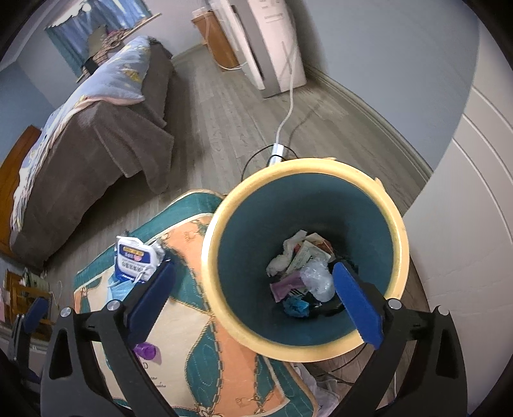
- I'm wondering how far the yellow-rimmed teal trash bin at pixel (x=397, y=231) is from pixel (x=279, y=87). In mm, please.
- 841 mm
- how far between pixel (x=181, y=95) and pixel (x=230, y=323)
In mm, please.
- 1474 mm
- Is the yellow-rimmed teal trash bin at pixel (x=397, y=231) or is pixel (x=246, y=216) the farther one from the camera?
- pixel (x=246, y=216)
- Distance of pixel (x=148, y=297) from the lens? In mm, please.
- 75 mm
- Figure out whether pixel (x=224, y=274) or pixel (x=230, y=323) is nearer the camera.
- pixel (x=230, y=323)
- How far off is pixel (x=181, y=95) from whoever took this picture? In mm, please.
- 1195 mm
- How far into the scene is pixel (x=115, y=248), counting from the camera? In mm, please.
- 305 mm
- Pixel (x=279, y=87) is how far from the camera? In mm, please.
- 779 mm
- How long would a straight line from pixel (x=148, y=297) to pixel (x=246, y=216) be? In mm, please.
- 228 mm
